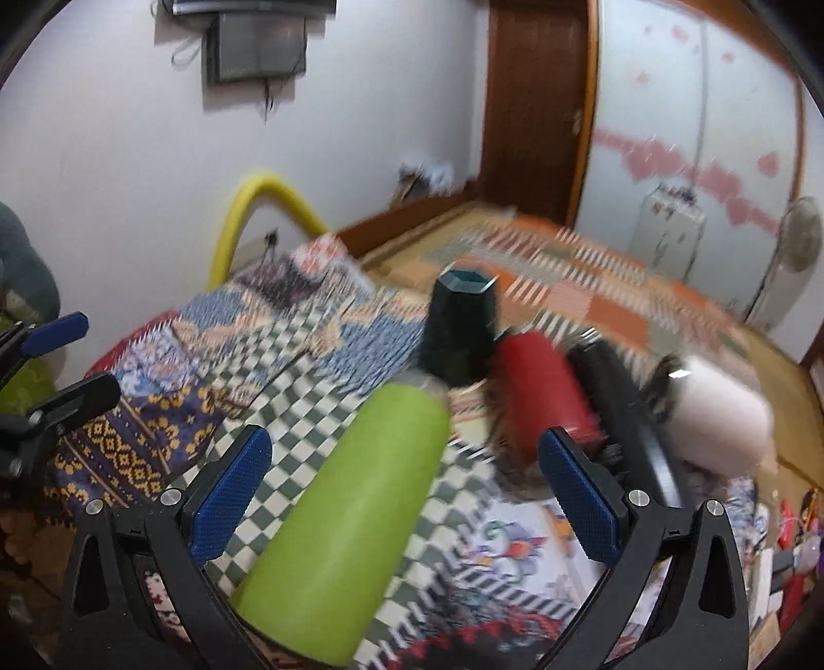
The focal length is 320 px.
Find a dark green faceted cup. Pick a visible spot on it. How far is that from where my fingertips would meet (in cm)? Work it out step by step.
Where the fingertips would meet: at (405, 429), depth: about 12.9 cm
Dark green faceted cup: at (461, 330), depth: about 24.6 cm
Ahead = object depth - fingertip depth = 24.6 - 12.9 = 11.7 cm
Right of the fingertips: about 4.5 cm
Down from the fingertips: about -4.5 cm
Total distance = sqrt(ahead^2 + right^2 + down^2) = sqrt(11.7^2 + 4.5^2 + (-4.5)^2) = 13.3 cm
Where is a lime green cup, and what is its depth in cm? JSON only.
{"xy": [356, 505], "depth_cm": 12.8}
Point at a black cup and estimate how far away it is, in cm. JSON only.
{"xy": [618, 392], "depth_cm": 18.4}
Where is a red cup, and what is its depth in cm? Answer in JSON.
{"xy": [546, 397], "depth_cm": 18.8}
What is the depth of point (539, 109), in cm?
182.5
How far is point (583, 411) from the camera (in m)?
0.178
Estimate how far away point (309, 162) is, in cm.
119.5
